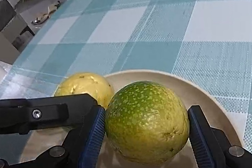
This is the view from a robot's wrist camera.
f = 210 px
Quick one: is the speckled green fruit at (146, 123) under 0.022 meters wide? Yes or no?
no
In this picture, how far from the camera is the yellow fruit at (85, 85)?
Roughly 0.143 meters from the viewpoint.
